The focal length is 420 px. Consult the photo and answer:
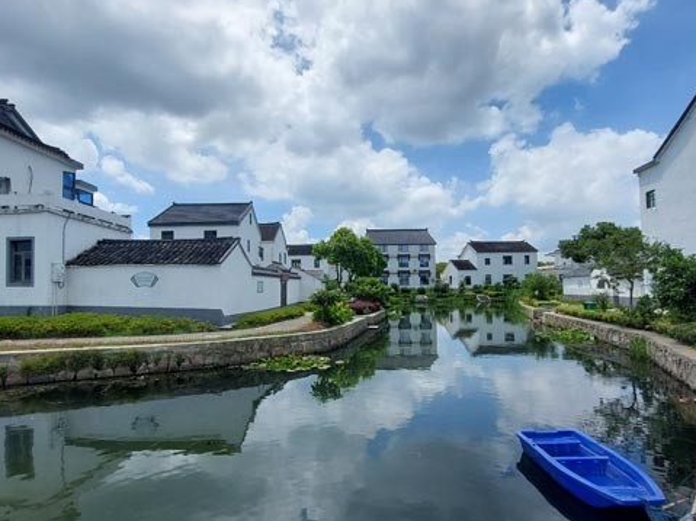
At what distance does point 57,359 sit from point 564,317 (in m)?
25.8

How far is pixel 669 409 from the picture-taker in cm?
1038

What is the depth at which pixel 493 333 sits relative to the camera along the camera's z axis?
25.0 metres

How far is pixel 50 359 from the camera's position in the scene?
1144cm

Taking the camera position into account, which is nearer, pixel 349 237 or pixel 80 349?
pixel 80 349

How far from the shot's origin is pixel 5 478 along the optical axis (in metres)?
6.37

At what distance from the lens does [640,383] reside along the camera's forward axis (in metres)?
12.9

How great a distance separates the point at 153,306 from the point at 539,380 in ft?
48.7

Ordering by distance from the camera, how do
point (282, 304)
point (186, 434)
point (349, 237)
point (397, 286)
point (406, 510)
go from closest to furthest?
1. point (406, 510)
2. point (186, 434)
3. point (282, 304)
4. point (349, 237)
5. point (397, 286)

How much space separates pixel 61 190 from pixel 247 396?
16.9 meters

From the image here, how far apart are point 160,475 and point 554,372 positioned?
42.3ft

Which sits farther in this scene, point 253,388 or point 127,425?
point 253,388

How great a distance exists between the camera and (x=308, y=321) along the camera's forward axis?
70.5 feet

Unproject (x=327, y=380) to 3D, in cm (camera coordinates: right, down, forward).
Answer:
(-70, 389, 1317)

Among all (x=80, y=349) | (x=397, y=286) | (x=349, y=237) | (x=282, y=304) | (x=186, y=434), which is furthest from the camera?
(x=397, y=286)

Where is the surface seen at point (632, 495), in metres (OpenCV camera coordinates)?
(3.55, 2.98, 5.41)

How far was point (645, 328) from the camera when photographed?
18541 millimetres

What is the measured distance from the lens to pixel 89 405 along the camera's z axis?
9959 mm

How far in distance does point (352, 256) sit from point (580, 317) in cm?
2235

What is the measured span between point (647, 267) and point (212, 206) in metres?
30.9

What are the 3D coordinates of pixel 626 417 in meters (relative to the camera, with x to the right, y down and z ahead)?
(6.34, 3.63, 9.91)

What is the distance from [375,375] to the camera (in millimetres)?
14162

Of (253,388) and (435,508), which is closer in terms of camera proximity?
(435,508)
